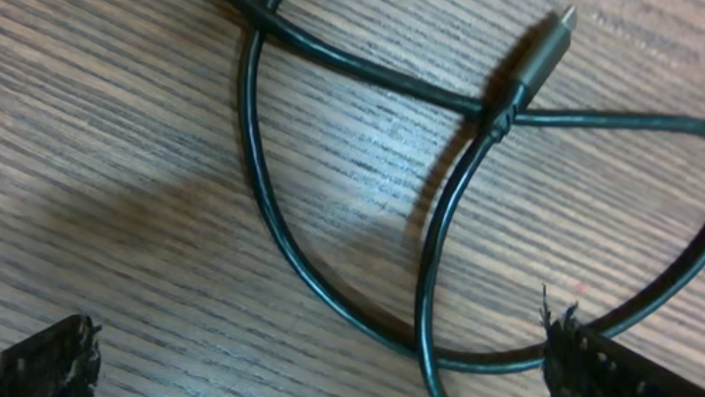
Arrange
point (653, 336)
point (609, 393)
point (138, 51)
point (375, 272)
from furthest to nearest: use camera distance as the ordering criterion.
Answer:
point (653, 336) > point (375, 272) > point (138, 51) > point (609, 393)

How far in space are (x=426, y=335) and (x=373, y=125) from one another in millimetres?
62

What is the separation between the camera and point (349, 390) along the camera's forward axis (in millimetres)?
138

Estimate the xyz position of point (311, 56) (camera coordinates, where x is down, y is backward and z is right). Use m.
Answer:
(-0.038, -0.120, -0.011)

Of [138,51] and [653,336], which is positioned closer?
[138,51]

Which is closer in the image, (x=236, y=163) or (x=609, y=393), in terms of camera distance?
(x=609, y=393)

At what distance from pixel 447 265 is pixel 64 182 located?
0.11 metres

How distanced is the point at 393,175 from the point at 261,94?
0.04 meters

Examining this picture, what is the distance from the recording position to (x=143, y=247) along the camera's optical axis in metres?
0.12

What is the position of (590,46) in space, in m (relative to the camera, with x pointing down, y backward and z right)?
(-0.045, -0.137, 0.070)

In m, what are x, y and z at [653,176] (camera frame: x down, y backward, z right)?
(-0.007, -0.147, 0.093)

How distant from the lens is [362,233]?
0.431 feet

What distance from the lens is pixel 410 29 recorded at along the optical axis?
12.6 cm

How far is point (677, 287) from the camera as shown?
15.1cm

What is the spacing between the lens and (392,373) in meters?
0.14

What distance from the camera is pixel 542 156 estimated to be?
0.14m

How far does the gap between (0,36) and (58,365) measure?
8.3 centimetres

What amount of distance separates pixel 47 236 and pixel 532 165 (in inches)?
5.35

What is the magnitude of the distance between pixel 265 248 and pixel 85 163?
0.171 feet

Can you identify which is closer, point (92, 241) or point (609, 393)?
point (609, 393)

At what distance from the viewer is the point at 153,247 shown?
0.397ft

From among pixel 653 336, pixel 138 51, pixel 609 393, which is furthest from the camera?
pixel 653 336

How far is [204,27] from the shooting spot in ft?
0.38
